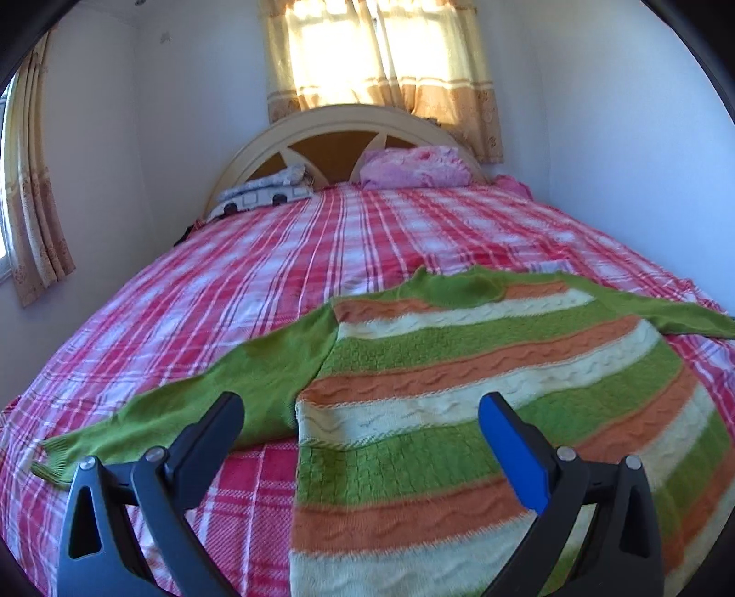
camera depth of the surface at column 149, row 361 ... 31.9 centimeters
camera depth of the surface at column 525, row 456 ... 6.8 centimeters
camera depth of the surface at column 489, row 155 ... 148.6 centimeters
camera depth of the surface at column 282, row 504 ... 15.2 centimeters
camera depth of the surface at column 542, row 255 ... 43.2 centimeters
camera depth of the surface at column 221, row 227 ... 109.5 centimeters
the surface at column 562, row 213 depth (from camera) ... 72.5 centimeters
the surface at column 489, row 155 → the surface at column 562, row 213 length ... 104.5 centimeters
